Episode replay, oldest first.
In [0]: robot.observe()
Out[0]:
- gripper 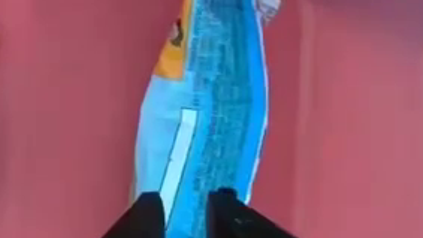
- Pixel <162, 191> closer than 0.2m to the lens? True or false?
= true
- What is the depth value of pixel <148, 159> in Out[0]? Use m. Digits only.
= 0.15
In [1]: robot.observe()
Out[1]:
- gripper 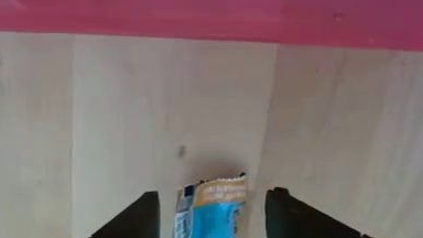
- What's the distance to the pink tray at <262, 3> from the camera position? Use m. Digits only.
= 0.15
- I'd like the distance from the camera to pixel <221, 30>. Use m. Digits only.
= 0.16
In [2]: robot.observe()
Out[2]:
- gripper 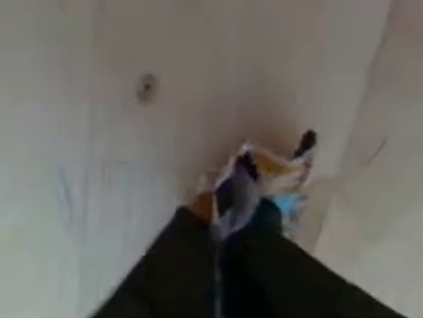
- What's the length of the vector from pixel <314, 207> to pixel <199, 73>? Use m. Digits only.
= 0.04
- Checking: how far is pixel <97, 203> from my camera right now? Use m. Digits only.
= 0.11
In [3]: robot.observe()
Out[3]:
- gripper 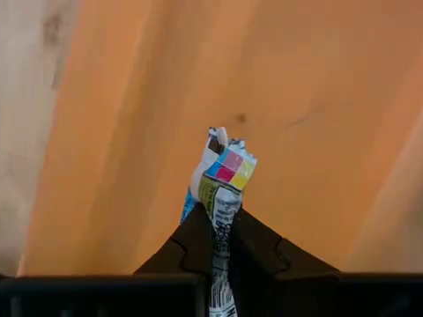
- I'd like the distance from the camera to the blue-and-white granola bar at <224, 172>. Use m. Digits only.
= 0.10
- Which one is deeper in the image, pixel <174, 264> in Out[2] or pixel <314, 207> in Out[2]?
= pixel <314, 207> in Out[2]
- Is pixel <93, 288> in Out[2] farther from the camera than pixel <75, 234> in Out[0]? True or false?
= false
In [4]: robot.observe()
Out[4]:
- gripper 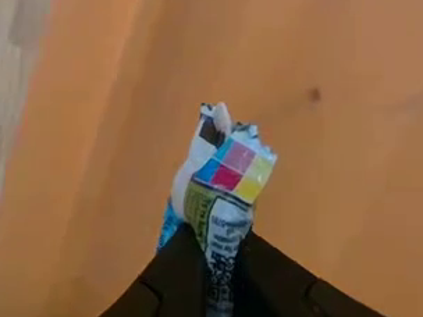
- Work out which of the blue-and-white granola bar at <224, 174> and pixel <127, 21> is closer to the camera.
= blue-and-white granola bar at <224, 174>
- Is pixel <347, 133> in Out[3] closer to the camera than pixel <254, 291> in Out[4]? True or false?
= false
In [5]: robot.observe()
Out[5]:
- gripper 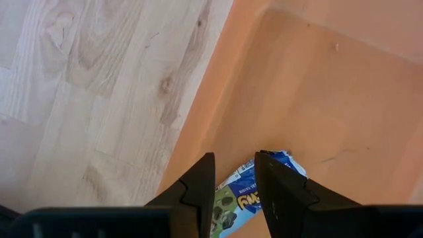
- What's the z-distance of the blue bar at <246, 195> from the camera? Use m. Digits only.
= 0.16
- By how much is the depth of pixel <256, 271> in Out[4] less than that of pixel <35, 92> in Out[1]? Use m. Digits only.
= 0.09
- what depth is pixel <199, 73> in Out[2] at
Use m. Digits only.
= 0.10
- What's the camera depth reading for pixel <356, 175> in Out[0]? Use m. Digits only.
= 0.17
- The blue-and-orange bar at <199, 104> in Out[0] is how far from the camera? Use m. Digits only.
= 0.14
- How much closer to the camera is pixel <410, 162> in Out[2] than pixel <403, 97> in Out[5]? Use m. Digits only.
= 0.04
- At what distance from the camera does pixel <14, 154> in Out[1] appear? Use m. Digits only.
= 0.18
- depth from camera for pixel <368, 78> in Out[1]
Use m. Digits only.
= 0.16
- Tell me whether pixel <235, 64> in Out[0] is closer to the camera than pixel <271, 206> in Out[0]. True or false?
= true
